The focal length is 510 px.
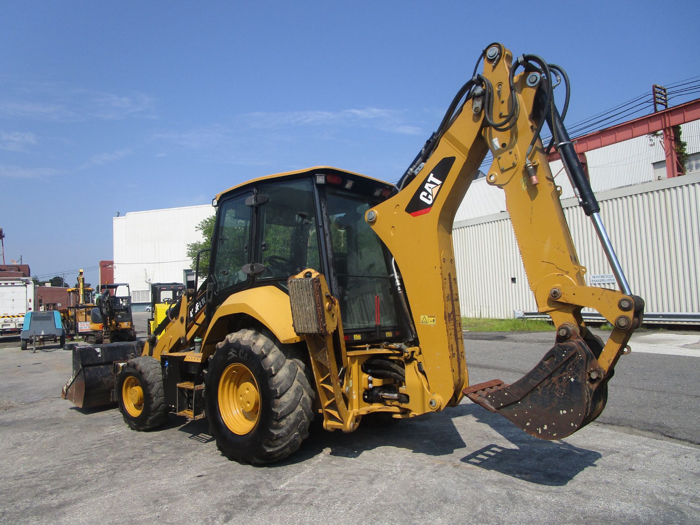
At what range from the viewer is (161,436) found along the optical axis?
5.68m

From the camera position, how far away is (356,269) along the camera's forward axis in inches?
193

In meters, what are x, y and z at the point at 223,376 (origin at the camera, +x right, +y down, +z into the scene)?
(-1.18, 1.07, 4.79)

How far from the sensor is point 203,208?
173 ft

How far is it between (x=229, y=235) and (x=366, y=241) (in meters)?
1.55

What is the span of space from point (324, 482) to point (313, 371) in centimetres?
87

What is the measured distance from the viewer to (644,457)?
14.5 ft

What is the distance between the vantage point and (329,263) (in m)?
4.55

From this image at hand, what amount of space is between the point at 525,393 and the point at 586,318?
46.3ft

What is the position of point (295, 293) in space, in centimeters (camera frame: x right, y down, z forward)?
(-45, 26, 419)

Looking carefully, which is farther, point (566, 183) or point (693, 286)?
point (566, 183)

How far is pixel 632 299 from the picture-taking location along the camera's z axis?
130 inches

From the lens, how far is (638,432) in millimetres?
5277

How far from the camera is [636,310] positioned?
10.8 feet

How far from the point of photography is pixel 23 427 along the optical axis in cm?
654

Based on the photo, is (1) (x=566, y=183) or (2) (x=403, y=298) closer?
(2) (x=403, y=298)

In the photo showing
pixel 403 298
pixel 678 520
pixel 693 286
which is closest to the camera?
pixel 678 520

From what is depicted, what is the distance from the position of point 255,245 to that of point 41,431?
12.4 ft

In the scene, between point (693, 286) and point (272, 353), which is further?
point (693, 286)

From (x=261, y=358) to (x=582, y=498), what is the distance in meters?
2.60

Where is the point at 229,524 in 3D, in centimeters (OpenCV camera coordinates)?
(-78, 170, 333)

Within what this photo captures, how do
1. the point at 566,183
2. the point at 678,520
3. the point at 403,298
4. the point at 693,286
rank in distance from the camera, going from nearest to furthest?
1. the point at 678,520
2. the point at 403,298
3. the point at 693,286
4. the point at 566,183

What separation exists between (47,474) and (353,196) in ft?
12.3
